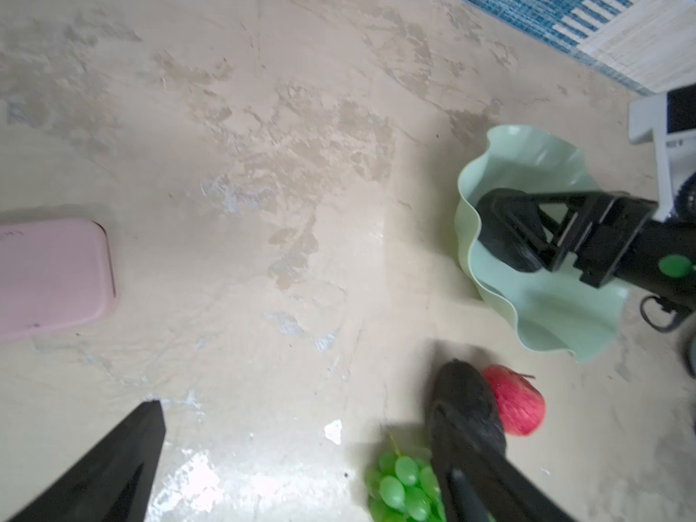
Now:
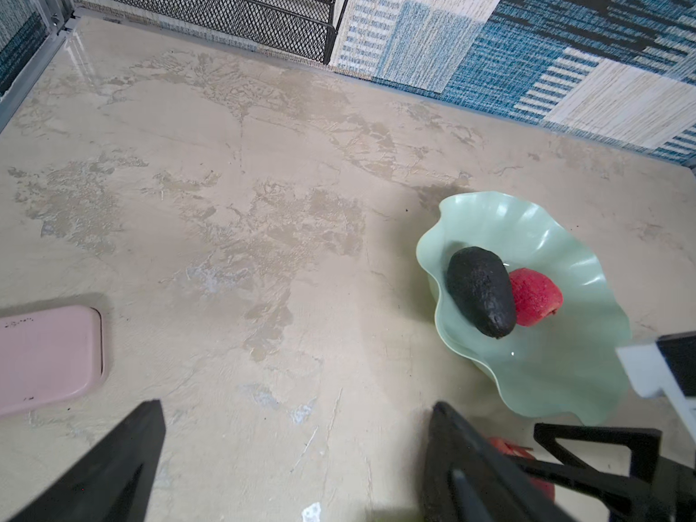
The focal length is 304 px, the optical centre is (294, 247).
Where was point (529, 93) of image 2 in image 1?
[574, 12]
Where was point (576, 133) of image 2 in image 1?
[602, 68]
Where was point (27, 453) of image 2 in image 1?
[35, 380]
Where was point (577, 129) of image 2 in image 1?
[603, 63]
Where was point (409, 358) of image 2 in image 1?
[427, 292]
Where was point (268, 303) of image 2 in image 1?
[293, 229]
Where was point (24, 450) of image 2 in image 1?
[31, 377]
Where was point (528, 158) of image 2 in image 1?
[557, 91]
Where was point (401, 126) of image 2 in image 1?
[439, 32]
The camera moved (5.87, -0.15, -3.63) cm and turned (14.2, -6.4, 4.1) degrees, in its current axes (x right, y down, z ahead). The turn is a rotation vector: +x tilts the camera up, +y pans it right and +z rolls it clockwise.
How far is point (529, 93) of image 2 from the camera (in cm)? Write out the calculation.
In image 1: (574, 12)
Lens distortion: small, but non-square pixels can throw off triangulation
Depth ≈ 53.9 cm
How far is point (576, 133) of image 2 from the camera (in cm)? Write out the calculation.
In image 1: (602, 68)
Lens distortion: small, but non-square pixels can throw off triangulation
Depth ≈ 59.5 cm
